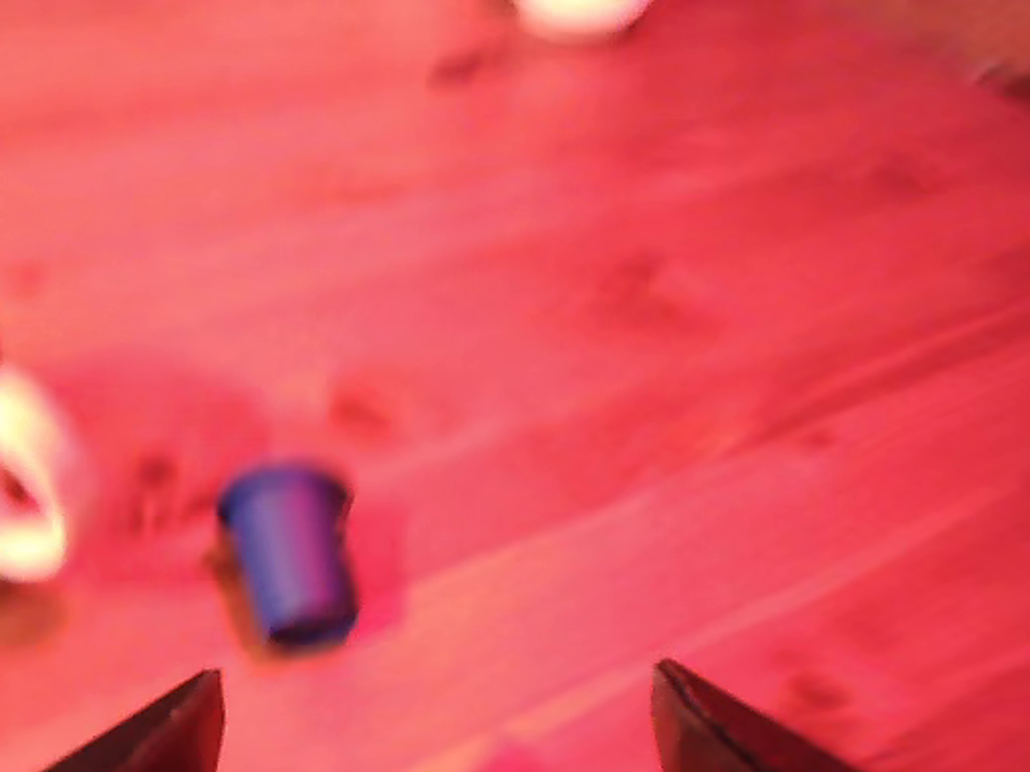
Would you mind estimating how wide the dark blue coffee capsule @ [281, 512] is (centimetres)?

About 2.5cm across.

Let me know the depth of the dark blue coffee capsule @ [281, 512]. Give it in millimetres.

219mm.

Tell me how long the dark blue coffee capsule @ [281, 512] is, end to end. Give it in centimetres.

That's around 4.4cm.

